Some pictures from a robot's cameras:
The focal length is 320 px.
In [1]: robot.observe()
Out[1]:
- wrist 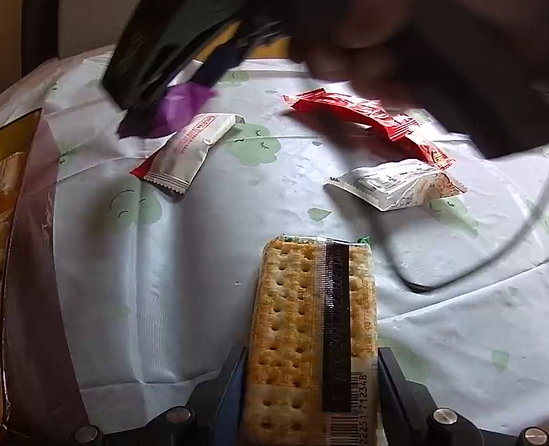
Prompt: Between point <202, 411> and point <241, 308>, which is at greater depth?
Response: Point <241, 308>

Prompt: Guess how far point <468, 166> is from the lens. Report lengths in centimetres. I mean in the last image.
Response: 25.4 centimetres

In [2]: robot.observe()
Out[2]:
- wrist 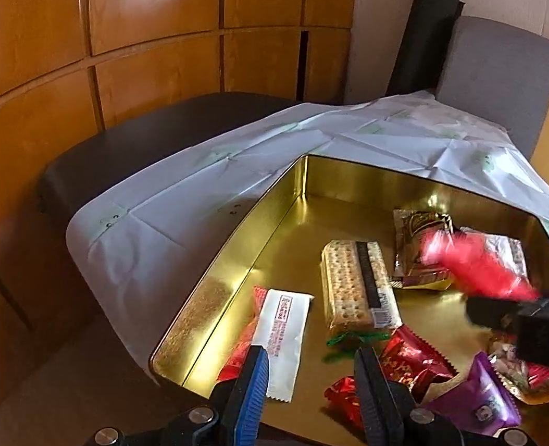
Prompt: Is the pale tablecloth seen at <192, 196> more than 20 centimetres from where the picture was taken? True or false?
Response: True

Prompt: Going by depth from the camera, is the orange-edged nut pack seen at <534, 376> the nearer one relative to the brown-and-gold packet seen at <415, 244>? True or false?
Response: True

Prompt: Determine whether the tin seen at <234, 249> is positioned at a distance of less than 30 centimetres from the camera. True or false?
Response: True

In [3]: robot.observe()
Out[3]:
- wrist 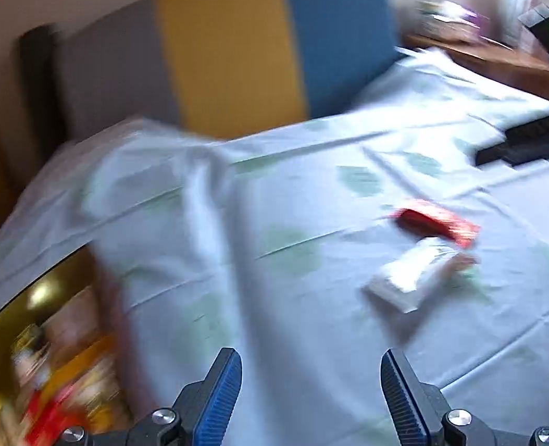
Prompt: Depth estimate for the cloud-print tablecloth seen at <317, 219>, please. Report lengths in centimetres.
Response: 30.7 centimetres

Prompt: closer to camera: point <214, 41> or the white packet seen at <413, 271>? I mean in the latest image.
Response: The white packet seen at <413, 271>

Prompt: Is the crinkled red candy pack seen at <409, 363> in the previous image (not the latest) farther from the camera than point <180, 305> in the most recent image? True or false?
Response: False

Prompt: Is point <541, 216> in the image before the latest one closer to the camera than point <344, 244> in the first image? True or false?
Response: False

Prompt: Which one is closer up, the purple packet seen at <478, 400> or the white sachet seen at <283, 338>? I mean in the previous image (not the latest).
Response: The purple packet

